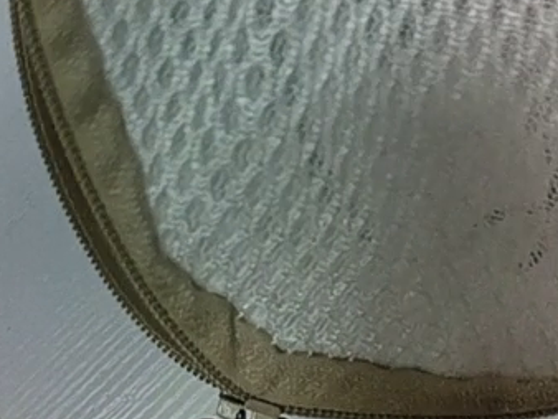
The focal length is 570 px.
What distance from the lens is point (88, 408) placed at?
7.79 inches

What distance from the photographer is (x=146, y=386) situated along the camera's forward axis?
199 millimetres

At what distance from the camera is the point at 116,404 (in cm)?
19.7

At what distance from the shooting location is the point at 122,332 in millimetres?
207

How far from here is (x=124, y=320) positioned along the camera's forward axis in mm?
208

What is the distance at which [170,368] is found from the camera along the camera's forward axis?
20.0 centimetres

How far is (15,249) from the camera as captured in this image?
0.225m
